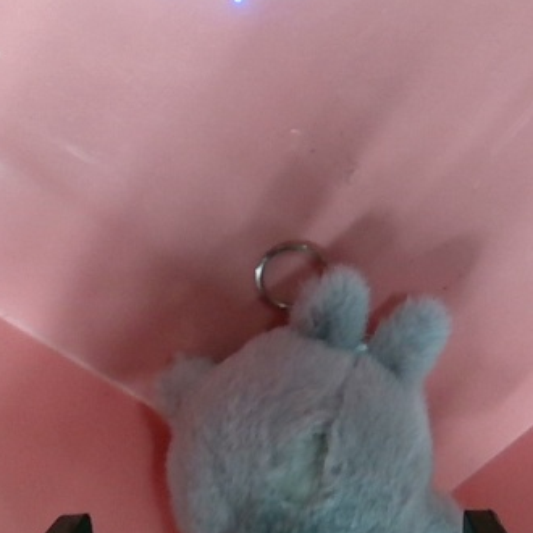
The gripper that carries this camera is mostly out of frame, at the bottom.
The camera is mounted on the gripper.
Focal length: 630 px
Sideways distance, fingertips to the plush toy at pixel [307, 506]? Tell me briefly.
Answer: It's 0.8 cm to the right.
